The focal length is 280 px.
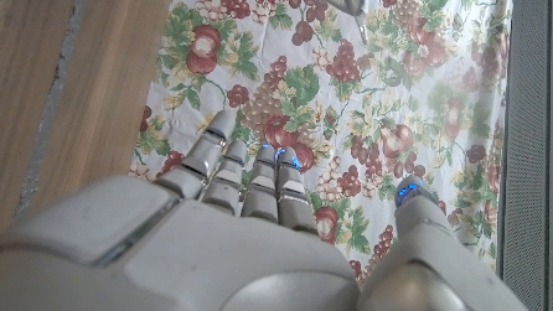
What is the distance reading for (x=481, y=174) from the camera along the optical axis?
632 mm

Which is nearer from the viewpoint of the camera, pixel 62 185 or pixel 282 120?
pixel 62 185

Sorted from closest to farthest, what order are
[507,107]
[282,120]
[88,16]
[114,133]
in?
[88,16], [114,133], [282,120], [507,107]

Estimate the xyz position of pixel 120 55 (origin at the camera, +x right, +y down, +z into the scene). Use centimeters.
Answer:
(-20.2, -12.2, 38.4)

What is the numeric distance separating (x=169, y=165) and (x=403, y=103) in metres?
0.514

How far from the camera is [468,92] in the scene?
2.132 ft

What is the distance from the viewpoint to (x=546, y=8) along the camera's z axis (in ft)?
3.911

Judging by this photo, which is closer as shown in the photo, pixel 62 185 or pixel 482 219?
pixel 62 185

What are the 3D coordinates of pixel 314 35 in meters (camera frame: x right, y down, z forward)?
(0.084, -0.240, 0.588)

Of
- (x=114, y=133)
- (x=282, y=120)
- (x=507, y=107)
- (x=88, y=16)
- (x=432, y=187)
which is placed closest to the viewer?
(x=88, y=16)

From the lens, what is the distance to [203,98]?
545 mm

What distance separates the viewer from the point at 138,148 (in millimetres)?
522

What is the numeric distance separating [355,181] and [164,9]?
47.8cm

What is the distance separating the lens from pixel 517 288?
1.086m

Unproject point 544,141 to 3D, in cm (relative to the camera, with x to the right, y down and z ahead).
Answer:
(118.2, -5.5, 110.9)

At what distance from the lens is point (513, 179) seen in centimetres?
118.8

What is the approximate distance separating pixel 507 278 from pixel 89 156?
1530mm

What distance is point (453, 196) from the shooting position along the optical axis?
2.077 feet

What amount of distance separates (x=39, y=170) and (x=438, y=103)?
715 millimetres

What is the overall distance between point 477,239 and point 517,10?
1370 millimetres

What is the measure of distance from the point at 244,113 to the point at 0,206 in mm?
373

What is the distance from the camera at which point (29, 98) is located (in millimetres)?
238

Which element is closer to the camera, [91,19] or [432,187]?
[91,19]
